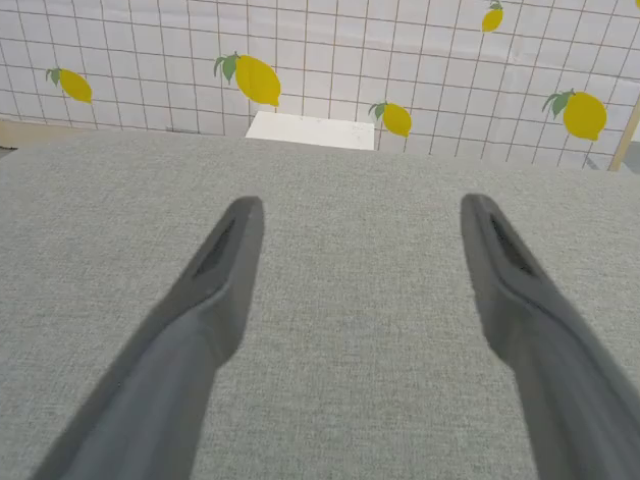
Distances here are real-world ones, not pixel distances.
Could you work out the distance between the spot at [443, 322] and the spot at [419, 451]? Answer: 0.069 m.
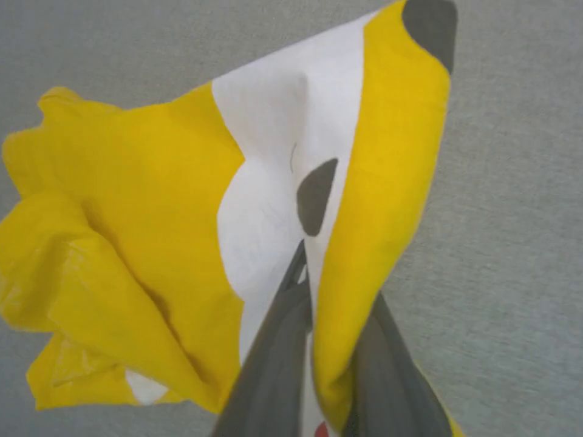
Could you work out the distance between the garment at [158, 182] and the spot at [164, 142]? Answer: 0.020 m.
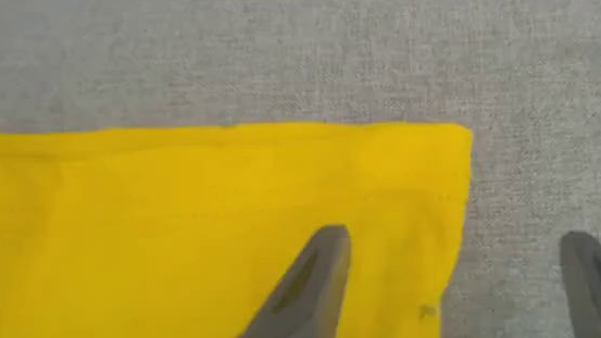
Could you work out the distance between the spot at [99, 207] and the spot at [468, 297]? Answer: 0.108 m.
